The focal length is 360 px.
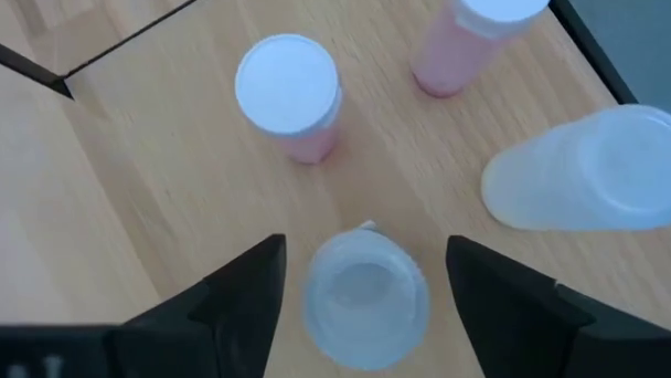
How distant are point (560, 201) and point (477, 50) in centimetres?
5.2

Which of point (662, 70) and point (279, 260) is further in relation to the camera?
point (662, 70)

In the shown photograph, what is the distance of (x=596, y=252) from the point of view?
14.2cm

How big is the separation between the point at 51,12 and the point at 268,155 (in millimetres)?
178

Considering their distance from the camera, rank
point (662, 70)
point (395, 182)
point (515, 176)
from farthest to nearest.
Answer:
point (662, 70)
point (395, 182)
point (515, 176)

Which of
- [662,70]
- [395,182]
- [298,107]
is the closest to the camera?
[298,107]

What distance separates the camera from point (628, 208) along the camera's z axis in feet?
0.289

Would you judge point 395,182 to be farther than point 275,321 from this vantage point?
Yes

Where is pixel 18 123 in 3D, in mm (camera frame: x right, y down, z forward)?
(-185, -38, 205)

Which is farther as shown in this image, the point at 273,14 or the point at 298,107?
the point at 273,14

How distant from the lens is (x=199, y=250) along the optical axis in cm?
15.0

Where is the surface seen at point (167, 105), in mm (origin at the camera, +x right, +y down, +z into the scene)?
(-74, -37, 155)

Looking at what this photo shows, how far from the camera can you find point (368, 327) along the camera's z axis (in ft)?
0.279

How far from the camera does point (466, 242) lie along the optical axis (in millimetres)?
99

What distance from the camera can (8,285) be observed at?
196mm

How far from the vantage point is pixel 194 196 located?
15.2 centimetres

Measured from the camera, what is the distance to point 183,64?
15.7 centimetres

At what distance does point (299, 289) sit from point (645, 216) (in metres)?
0.114

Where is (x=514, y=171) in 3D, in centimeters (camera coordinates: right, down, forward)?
(6.0, -0.6, 12.0)

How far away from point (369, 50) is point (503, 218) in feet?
0.292

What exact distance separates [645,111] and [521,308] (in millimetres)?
60

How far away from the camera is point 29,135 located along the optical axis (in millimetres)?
204

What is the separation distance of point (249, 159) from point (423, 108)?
0.077 m
